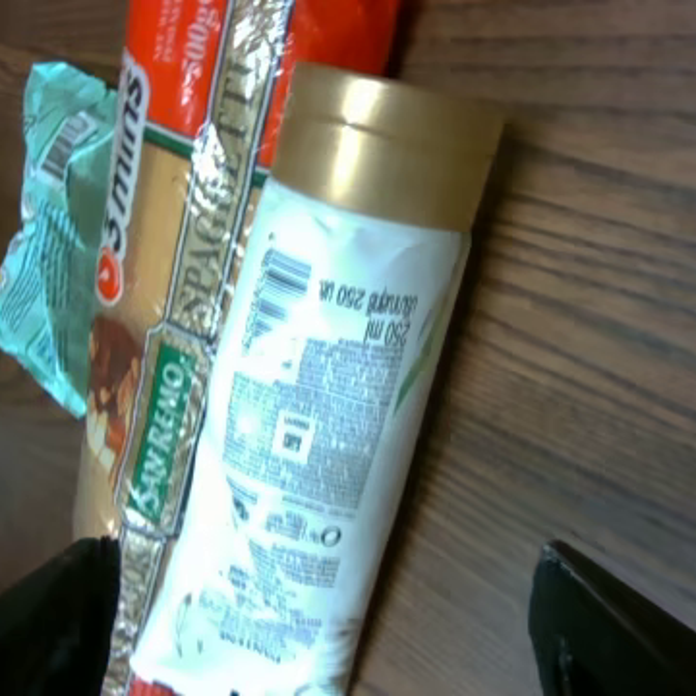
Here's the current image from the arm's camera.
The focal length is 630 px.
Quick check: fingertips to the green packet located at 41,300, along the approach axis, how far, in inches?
6.6 in.
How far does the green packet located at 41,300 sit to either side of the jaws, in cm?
Left 11.6 cm.
